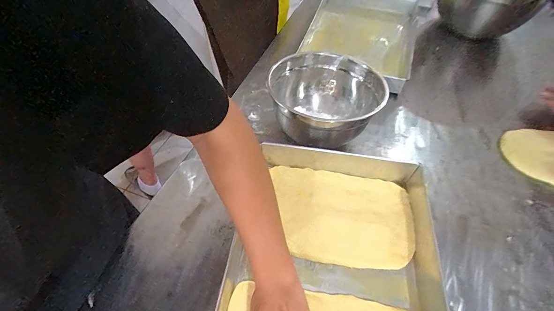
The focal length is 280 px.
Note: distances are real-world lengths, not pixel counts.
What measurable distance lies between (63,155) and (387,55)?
742 mm

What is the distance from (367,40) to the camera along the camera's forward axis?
803 millimetres

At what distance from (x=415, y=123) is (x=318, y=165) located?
0.916ft

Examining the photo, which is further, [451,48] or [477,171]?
[451,48]

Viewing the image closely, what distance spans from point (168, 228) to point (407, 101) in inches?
23.26

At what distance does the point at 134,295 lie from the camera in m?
0.384

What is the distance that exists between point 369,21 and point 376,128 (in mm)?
439

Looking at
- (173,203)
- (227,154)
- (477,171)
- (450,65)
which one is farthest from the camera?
(450,65)

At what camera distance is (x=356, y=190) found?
46.4 centimetres

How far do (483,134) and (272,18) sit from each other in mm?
640

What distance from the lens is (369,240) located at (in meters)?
0.413

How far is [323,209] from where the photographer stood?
0.441 m

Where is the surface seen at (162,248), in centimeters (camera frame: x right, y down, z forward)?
(-17.6, 14.3, 42.5)

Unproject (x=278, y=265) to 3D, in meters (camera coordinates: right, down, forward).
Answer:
(0.002, 0.124, 0.311)

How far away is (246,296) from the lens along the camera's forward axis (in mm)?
374

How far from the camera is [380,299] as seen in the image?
37.4 centimetres

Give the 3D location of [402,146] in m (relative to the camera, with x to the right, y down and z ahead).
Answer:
(0.260, -0.019, 0.570)

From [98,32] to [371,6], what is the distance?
0.753 metres

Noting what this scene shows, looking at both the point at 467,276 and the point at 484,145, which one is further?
the point at 484,145

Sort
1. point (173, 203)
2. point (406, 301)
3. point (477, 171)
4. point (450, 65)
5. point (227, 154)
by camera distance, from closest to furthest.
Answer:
point (227, 154) < point (406, 301) < point (173, 203) < point (477, 171) < point (450, 65)

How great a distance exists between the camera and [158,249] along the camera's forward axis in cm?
42.3

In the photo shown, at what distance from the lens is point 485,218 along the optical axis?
1.506ft

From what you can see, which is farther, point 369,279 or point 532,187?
point 532,187
